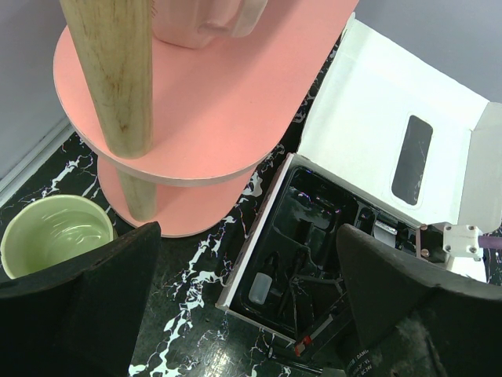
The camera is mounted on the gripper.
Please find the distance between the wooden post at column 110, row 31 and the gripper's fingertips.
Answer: 10.0 cm
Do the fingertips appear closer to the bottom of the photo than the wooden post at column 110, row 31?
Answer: yes
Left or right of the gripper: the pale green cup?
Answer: left
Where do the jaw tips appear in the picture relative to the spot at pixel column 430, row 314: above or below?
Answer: above
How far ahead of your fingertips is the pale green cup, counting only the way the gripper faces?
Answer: 9.4 cm
